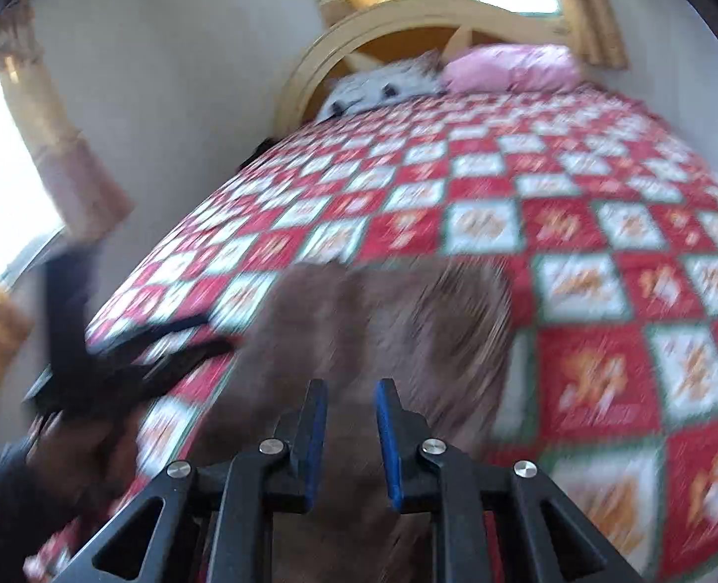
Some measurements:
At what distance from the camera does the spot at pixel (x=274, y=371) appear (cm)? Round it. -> approximately 21 cm
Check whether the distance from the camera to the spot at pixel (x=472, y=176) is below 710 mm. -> yep
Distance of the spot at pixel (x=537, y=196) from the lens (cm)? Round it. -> approximately 33 cm
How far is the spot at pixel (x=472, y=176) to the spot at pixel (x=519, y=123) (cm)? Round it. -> approximately 33 cm
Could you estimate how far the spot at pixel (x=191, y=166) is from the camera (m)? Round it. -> approximately 1.66 m
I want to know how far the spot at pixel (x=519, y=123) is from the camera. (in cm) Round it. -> approximately 56 cm
